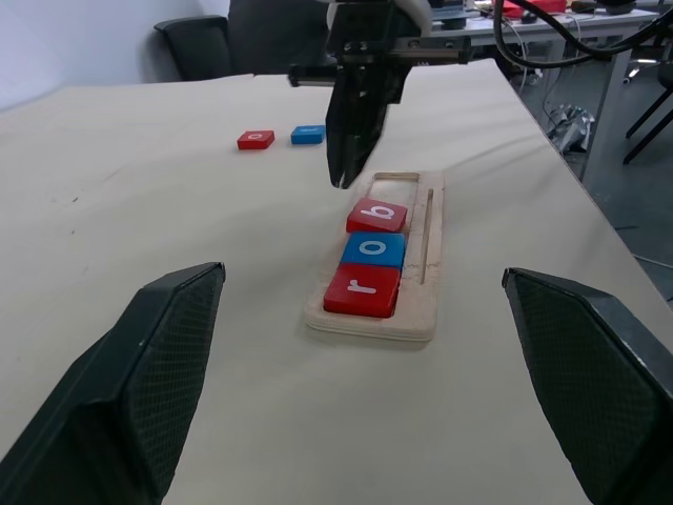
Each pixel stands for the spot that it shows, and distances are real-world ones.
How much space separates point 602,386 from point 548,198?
0.25 metres

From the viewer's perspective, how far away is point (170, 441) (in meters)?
0.07

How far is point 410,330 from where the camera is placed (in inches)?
7.07

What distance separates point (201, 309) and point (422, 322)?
0.385 feet

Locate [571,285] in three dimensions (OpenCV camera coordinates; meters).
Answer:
(0.047, 0.006, 0.082)

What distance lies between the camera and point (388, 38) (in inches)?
8.42

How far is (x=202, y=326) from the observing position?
87mm

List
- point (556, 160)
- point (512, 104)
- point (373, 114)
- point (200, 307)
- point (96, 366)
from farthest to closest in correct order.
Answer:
point (512, 104) > point (556, 160) > point (373, 114) > point (200, 307) > point (96, 366)

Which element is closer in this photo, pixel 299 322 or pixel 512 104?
pixel 299 322

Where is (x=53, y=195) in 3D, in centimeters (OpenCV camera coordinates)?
(-25.3, -5.4, 36.7)

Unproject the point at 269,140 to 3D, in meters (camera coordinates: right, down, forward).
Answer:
(-0.066, -0.116, 0.417)

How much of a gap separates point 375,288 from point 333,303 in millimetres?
22

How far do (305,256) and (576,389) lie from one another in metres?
0.18

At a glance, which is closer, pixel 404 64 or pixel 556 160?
pixel 404 64

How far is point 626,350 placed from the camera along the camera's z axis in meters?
0.06

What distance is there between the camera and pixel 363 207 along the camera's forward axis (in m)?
0.27

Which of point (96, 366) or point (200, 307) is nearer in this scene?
point (96, 366)

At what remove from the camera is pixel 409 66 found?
9.27 inches

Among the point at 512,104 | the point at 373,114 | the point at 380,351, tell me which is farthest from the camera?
the point at 512,104

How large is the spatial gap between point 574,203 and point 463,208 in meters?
0.07

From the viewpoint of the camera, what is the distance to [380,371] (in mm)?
171

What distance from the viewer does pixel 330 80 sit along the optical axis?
0.25 meters
